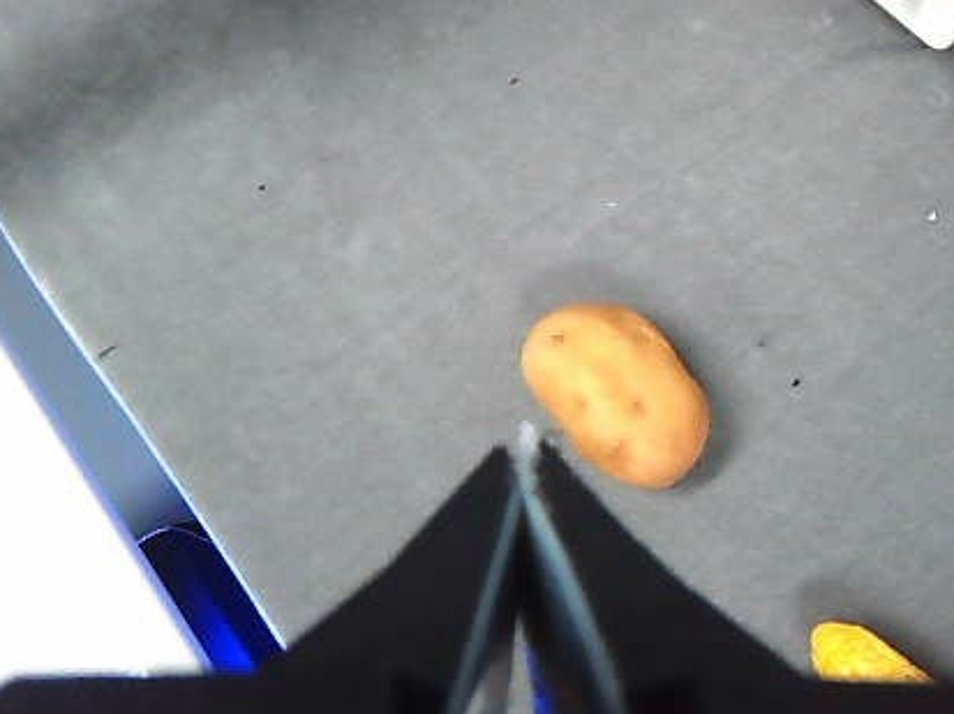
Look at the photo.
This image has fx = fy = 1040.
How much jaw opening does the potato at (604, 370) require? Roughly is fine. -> 0.06 m
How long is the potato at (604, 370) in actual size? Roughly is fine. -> 0.09 m
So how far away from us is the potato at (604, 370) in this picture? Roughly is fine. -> 0.44 m
